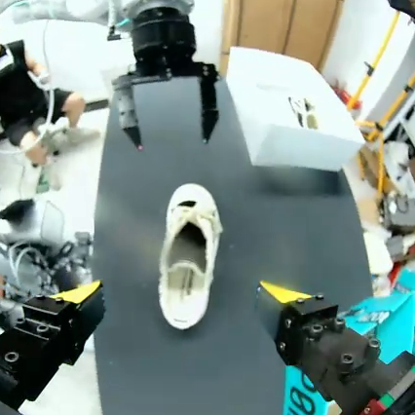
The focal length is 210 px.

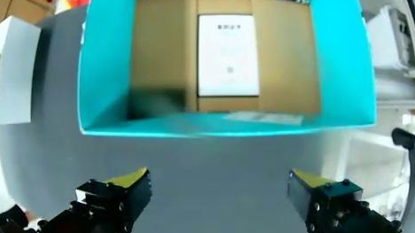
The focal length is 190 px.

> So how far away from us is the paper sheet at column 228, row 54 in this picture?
34.7 centimeters
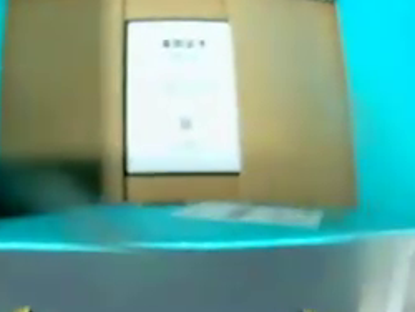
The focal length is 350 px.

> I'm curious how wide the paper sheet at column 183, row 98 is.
11.3 centimeters
